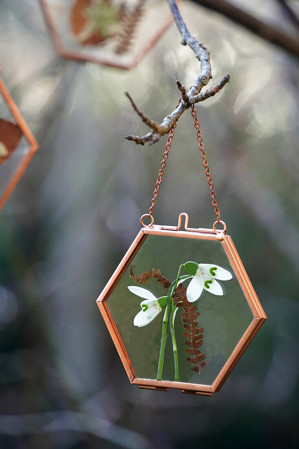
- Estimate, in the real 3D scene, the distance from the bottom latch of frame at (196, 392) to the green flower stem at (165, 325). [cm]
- About 4.8 cm.
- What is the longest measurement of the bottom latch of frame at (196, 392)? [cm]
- About 2.0 cm.
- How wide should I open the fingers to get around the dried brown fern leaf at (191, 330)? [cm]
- About 1.2 cm.
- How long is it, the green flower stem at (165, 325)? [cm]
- About 8.0 cm.
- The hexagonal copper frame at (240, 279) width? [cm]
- About 11.6 cm.
